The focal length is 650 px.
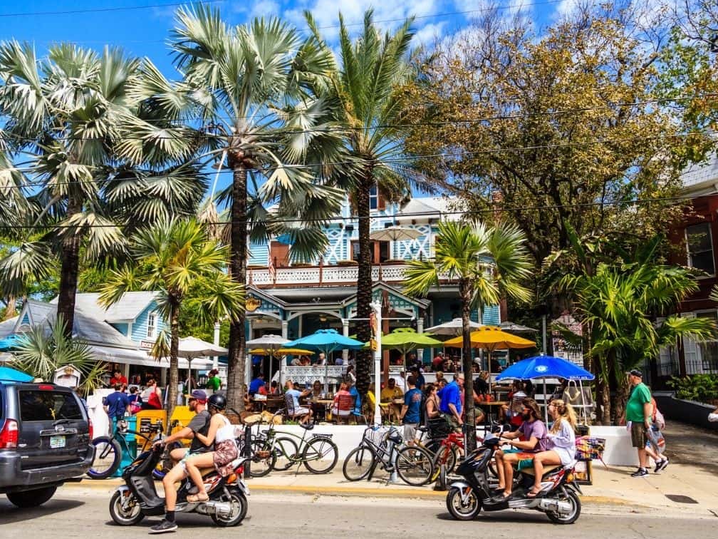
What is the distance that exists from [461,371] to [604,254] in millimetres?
6393

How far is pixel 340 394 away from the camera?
50.3 feet

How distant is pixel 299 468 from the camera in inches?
488

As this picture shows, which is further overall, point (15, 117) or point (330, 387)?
point (330, 387)

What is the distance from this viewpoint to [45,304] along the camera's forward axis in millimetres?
24620

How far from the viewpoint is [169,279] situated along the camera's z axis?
13.6 metres

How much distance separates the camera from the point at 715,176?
913 inches

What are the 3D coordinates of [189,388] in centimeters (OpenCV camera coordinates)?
(-599, 422, 2303)

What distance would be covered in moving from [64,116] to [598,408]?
16.5m

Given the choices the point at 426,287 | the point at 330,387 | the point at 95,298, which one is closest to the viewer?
the point at 426,287

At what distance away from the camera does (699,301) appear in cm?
2409

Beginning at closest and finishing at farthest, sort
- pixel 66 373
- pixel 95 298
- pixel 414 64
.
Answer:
pixel 66 373 < pixel 414 64 < pixel 95 298

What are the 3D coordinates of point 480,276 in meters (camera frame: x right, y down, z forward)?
(2.23, 0.12, 12.04)

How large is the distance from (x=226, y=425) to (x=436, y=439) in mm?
4368

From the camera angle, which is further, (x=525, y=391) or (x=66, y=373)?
(x=525, y=391)

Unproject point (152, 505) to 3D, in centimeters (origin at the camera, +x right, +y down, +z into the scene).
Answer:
(-247, 282, 779)

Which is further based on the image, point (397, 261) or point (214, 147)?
point (397, 261)

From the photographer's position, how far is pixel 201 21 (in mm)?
17065

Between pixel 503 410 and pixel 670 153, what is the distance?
27.0 feet

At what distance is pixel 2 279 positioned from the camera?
61.1ft

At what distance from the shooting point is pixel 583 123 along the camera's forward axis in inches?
712

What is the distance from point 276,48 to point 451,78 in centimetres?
557

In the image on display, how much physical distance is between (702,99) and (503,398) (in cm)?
956
